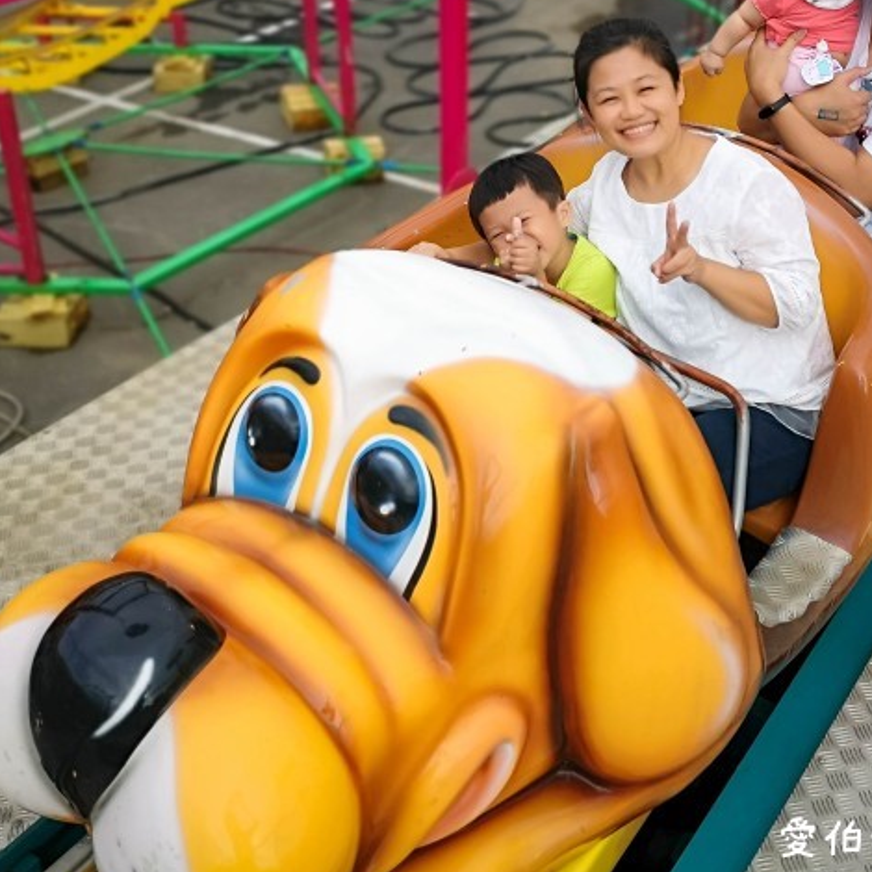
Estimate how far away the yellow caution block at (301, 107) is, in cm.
573.4
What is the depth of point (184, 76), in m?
6.160
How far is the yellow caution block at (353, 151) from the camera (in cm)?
530.1
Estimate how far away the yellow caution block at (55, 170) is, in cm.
526.6
